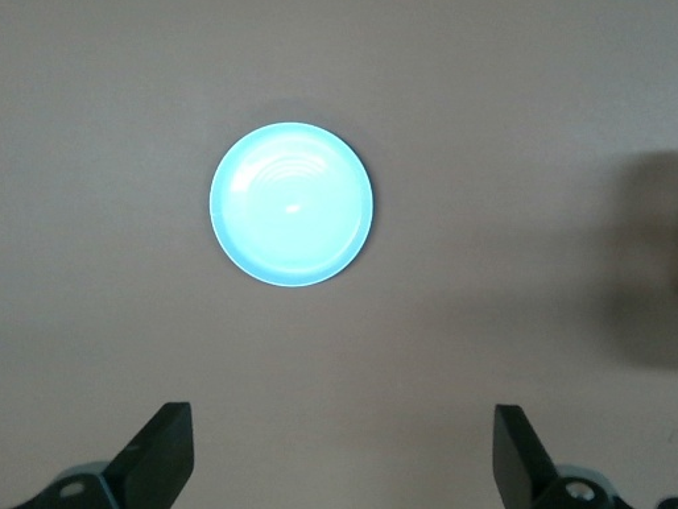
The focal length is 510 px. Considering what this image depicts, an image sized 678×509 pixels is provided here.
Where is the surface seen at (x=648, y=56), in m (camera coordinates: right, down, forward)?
(0.348, -0.224, 0.542)

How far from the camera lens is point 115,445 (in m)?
0.660

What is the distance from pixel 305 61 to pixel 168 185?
216mm

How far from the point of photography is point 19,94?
618 millimetres

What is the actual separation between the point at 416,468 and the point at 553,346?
22.4 cm

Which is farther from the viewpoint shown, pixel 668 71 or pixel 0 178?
pixel 0 178

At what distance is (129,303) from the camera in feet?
2.086

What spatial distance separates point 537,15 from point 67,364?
69.4 cm

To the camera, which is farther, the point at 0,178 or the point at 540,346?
the point at 0,178

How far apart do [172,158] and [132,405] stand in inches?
12.08

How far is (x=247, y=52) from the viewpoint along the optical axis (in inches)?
23.06

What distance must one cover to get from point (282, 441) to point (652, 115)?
22.85 inches

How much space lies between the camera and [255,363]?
630 millimetres

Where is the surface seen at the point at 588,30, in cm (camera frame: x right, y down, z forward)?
(28.1, -25.1, 54.6)

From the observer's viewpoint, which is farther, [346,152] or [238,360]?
[238,360]

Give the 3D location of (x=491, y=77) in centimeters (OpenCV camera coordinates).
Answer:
(17.3, -20.1, 56.2)

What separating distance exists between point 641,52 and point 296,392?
22.15 inches

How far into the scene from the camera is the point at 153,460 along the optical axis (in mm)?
129

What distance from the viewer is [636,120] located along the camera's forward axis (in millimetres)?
552

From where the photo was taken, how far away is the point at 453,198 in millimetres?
583

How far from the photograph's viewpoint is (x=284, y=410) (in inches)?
24.93
